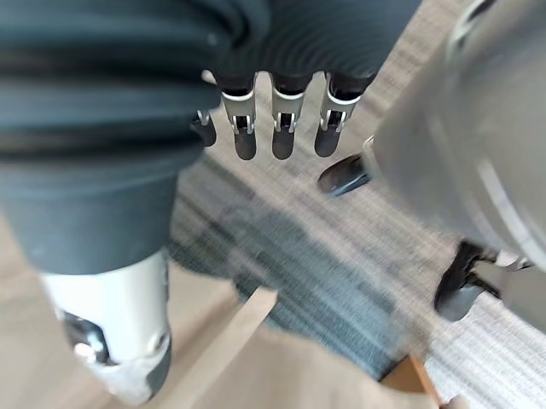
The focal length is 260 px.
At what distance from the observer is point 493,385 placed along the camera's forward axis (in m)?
0.521

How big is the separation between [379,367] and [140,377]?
63.3cm

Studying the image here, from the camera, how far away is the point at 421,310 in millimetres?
540

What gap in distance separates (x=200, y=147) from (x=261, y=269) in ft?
1.805

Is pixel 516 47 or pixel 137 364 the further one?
pixel 516 47

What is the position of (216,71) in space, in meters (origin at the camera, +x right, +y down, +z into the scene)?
(-0.013, -0.037, 0.066)

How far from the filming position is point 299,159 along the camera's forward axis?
0.568 meters

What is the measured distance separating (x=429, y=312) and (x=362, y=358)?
6.87 inches

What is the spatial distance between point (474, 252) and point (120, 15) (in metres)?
0.635

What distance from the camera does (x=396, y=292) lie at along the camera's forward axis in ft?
1.797

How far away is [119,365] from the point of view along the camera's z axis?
67 millimetres

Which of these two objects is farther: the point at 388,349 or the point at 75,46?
the point at 388,349

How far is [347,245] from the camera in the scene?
560 mm

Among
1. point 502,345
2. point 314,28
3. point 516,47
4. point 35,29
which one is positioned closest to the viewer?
point 35,29

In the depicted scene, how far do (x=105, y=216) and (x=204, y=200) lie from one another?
22.65 inches

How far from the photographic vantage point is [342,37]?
0.065 meters

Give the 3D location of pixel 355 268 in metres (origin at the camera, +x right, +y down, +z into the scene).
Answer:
(0.194, 0.119, 0.560)

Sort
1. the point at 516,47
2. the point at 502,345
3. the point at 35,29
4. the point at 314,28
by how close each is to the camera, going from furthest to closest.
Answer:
the point at 502,345 > the point at 516,47 > the point at 314,28 > the point at 35,29

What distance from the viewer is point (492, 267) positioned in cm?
45.4

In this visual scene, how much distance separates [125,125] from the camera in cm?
4.8

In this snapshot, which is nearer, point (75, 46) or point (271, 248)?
point (75, 46)

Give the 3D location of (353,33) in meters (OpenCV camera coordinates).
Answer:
(0.022, -0.045, 0.064)
